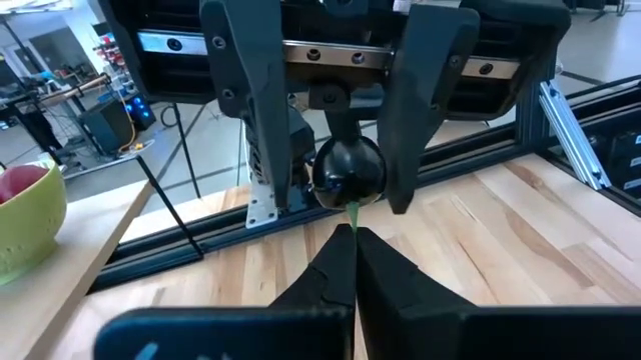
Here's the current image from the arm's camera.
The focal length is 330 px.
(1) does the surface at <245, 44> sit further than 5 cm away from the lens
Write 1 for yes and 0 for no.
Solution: 1
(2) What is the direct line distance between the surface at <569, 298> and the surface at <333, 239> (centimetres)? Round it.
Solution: 31 cm.
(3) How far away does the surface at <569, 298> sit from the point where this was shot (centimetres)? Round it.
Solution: 29 cm.
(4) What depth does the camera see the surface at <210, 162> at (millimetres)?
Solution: 2985 mm.
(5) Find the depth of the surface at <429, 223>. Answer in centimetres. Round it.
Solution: 42 cm.
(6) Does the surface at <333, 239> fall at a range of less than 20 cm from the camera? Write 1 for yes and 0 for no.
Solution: 1
